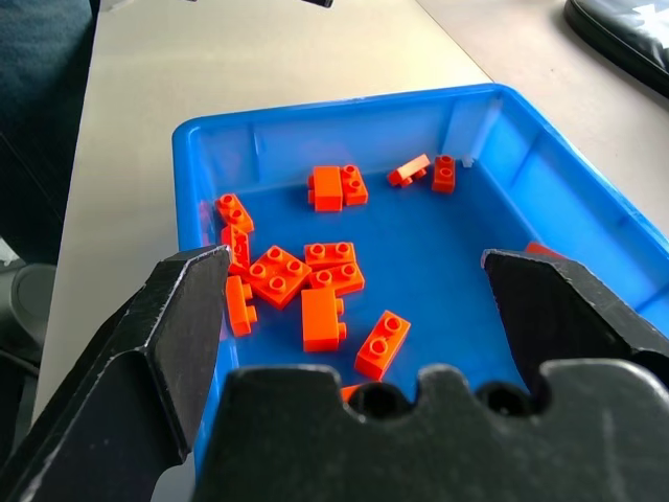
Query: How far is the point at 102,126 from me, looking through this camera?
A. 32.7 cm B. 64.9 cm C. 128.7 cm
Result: A.
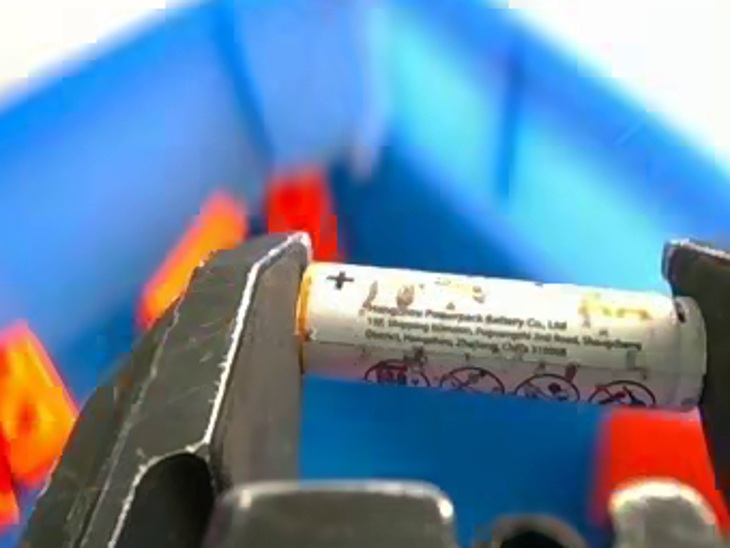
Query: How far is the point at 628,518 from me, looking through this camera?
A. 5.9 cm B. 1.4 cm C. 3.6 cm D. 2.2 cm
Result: A.
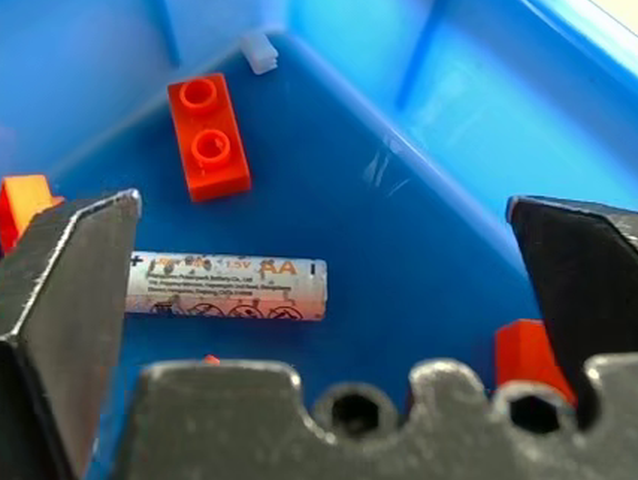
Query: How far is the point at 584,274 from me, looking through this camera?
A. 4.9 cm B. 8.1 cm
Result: B.
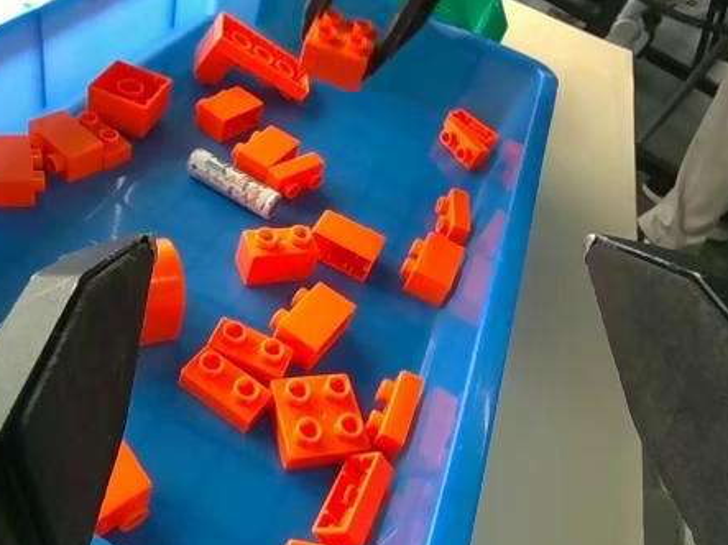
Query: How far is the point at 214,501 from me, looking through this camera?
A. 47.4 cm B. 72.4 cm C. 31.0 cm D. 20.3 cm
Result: D.
